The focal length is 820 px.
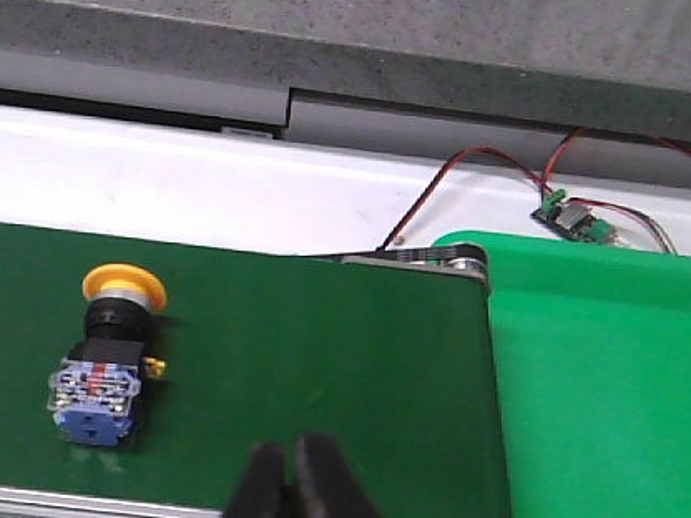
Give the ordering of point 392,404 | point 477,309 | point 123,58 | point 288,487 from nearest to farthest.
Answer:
point 288,487, point 392,404, point 477,309, point 123,58

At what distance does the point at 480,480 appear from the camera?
352 mm

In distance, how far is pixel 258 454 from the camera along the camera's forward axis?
108mm

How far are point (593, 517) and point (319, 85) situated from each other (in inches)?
12.28

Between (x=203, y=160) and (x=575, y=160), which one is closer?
(x=203, y=160)

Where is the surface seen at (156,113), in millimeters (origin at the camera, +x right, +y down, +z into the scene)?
(-139, -107, 599)

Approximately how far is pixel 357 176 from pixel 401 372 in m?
0.228

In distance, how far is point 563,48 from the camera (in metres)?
0.564

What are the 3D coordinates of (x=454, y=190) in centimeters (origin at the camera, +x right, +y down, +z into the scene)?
(7.7, -4.9, 58.8)

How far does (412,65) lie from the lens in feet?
1.771

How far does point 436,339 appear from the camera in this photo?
0.403 m

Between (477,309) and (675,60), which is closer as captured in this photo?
(477,309)

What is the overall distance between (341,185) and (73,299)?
0.239 meters

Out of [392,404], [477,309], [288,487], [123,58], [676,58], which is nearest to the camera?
[288,487]

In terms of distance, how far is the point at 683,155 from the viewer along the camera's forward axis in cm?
60.9

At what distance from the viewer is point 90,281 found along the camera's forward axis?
36.6cm

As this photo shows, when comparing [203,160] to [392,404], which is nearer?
[392,404]

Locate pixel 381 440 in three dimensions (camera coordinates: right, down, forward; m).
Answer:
(0.016, 0.080, 0.359)

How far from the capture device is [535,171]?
0.615m

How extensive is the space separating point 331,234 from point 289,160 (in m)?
0.078

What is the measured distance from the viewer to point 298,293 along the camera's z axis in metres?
0.409

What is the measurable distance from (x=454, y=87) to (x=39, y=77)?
0.951ft

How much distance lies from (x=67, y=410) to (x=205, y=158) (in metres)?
0.288
